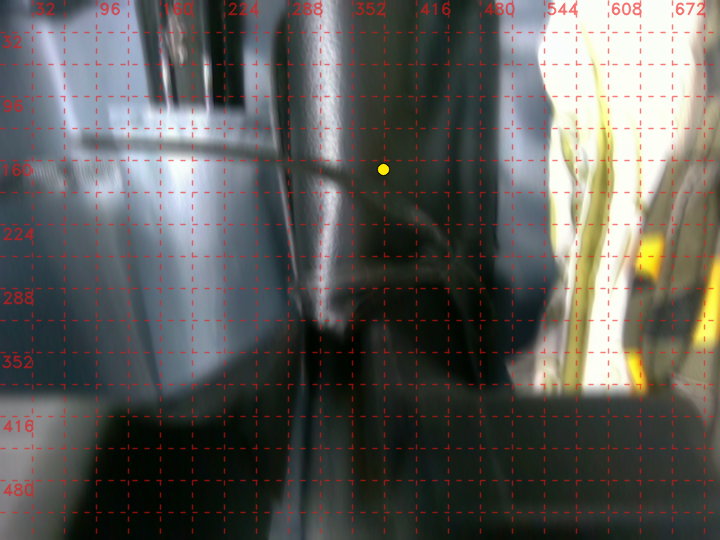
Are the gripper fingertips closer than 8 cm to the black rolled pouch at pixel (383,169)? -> Yes.
